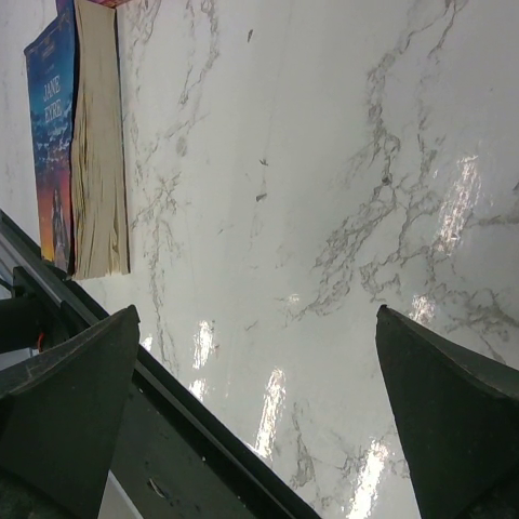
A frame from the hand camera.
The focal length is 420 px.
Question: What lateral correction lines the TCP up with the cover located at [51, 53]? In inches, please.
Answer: Left 6.8 in.

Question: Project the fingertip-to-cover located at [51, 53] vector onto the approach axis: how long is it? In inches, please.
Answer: 11.1 in.

